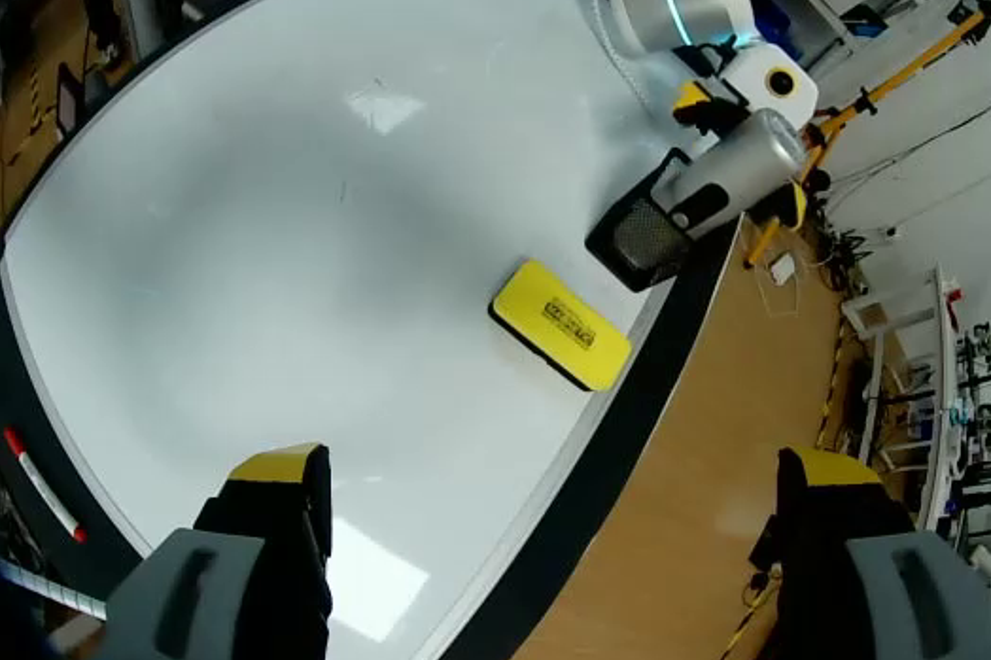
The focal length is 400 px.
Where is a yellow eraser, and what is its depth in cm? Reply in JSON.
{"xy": [534, 305], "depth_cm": 29.0}
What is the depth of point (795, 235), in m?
2.000
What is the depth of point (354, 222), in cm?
27.6
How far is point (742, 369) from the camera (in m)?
1.489
